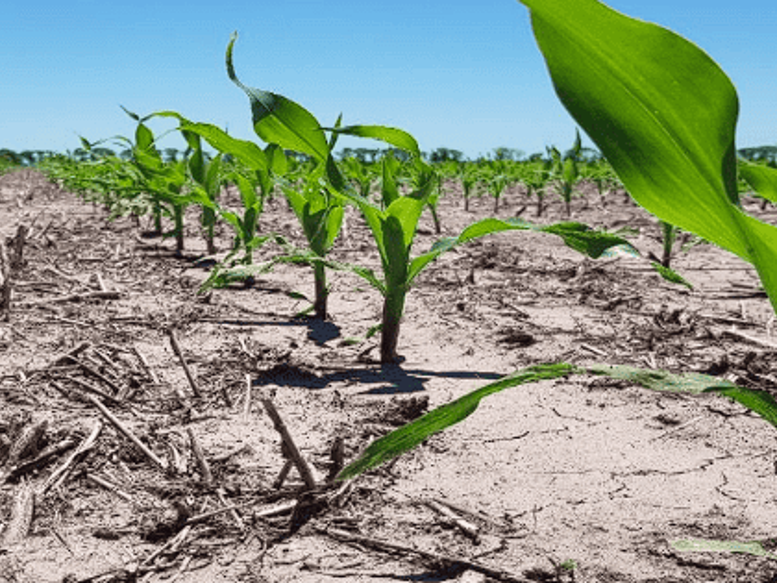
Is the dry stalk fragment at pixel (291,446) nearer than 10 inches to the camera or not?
No

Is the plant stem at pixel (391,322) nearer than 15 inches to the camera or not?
No

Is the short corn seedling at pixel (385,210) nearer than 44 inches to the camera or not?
Yes

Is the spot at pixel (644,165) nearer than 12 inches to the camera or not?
No

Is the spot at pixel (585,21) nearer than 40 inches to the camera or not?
Yes

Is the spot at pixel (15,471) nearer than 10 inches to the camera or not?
No

